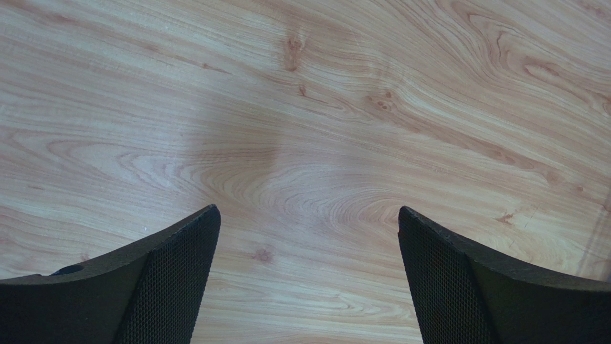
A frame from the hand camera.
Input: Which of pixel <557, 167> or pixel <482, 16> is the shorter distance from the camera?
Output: pixel <482, 16>
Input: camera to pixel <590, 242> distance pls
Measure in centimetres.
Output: 37.8cm
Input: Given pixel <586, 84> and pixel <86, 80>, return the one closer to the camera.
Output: pixel <86, 80>
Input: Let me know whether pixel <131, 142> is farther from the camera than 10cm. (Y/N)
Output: Y
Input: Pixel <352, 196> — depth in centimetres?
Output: 27.9cm
